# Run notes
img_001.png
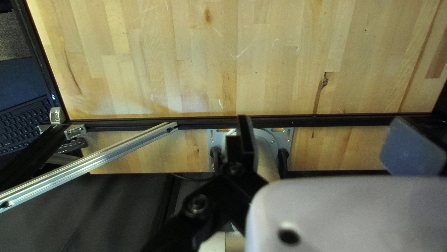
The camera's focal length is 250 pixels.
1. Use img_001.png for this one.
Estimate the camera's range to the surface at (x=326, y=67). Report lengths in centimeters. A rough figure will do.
Roughly 46 centimeters.
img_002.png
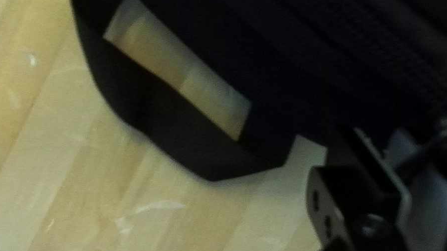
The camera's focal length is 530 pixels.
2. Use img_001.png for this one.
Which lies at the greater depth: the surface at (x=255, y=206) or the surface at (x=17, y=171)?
The surface at (x=17, y=171) is further.
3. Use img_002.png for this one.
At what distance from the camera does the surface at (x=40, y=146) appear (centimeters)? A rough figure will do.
It's roughly 24 centimeters from the lens.
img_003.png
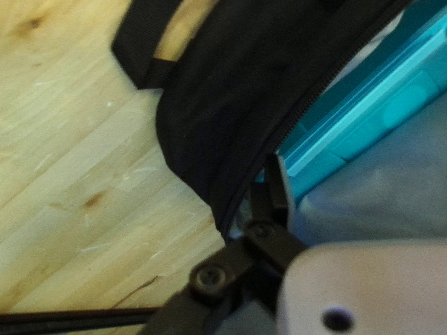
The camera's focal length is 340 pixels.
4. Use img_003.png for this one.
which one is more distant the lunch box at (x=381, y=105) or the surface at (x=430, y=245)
I think the lunch box at (x=381, y=105).
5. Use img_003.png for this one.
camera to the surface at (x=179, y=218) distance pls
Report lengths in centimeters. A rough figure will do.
It's about 42 centimeters away.
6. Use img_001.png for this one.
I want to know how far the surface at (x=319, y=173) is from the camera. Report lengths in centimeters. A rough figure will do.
I'd say 60 centimeters.
